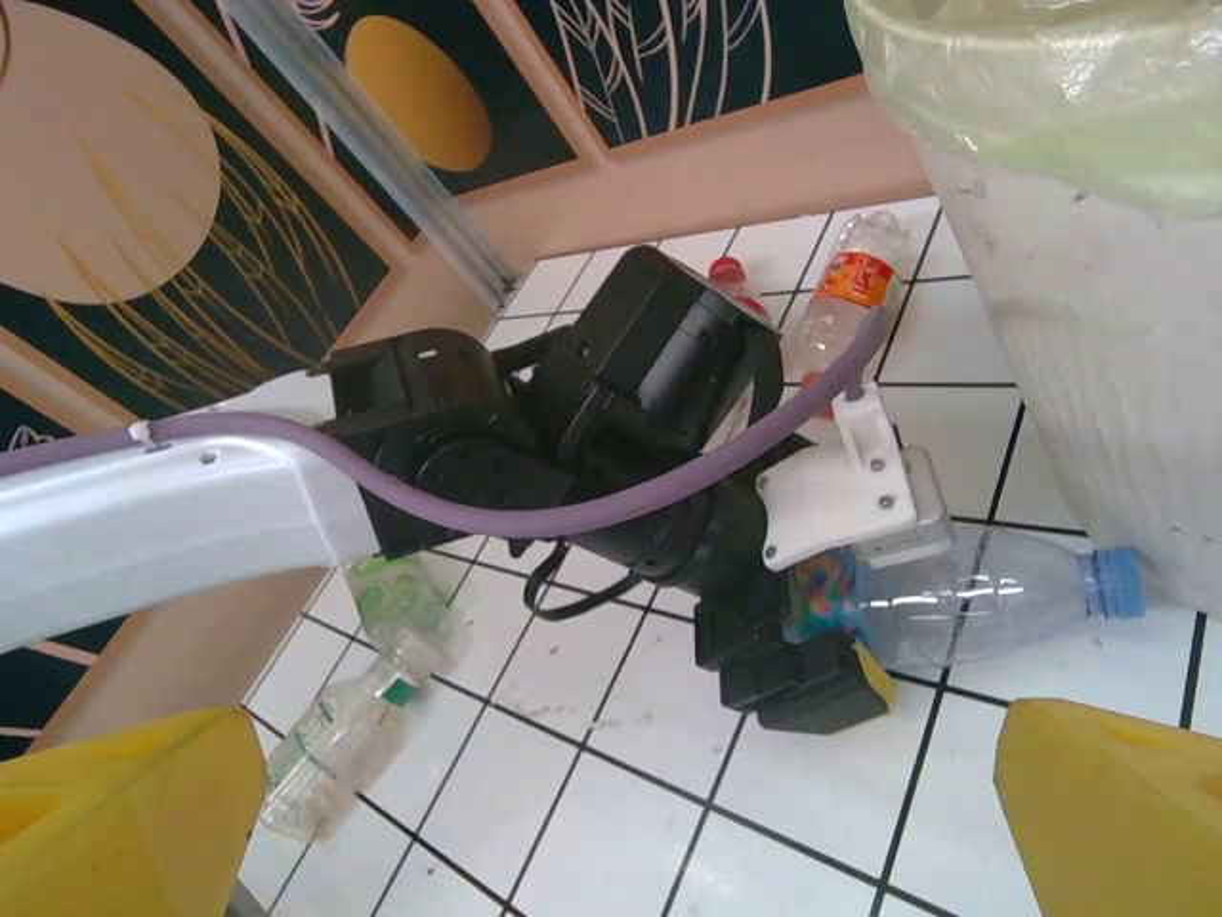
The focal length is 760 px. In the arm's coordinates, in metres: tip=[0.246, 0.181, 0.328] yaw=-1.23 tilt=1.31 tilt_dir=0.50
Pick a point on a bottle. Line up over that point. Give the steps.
Bottle: at (1007, 587)
Where the gripper would land: below the picture
Gap right in the picture ≈ 0.053 m
Gap up in the picture ≈ 0.174 m
Picture right, in the arm's axes = (cos(yaw), sin(yaw)) = (cos(-1.23), sin(-1.23)) = (0.334, -0.942)
Picture up, in the arm's axes = (-sin(yaw), cos(yaw)) = (0.942, 0.334)
Move = gap right * picture right + gap up * picture up = 0.053 * (0.334, -0.942) + 0.174 * (0.942, 0.334) = (0.182, 0.008) m
New position = tip + move = (0.246, 0.181) + (0.182, 0.008) = (0.428, 0.189) m
Distance to move = sqrt(0.182^2 + 0.008^2) = 0.182 m
Lined up to begin with (within 0.02 m)? 0.182 >= 0.02, so no
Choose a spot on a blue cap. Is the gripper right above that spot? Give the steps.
Blue cap: at (1117, 597)
Where the gripper would land: below the picture
Gap right in the picture ≈ 0.093 m
Gap up in the picture ≈ 0.151 m
Picture right, in the arm's axes = (cos(yaw), sin(yaw)) = (cos(-1.23), sin(-1.23)) = (0.334, -0.942)
Picture up, in the arm's axes = (-sin(yaw), cos(yaw)) = (0.942, 0.334)
Move = gap right * picture right + gap up * picture up = 0.093 * (0.334, -0.942) + 0.151 * (0.942, 0.334) = (0.173, -0.037) m
New position = tip + move = (0.246, 0.181) + (0.173, -0.037) = (0.419, 0.144) m
Distance to move = sqrt(0.173^2 + (-0.037)^2) = 0.177 m
Lined up (within 0.02 m)? 0.177 >= 0.02, so no
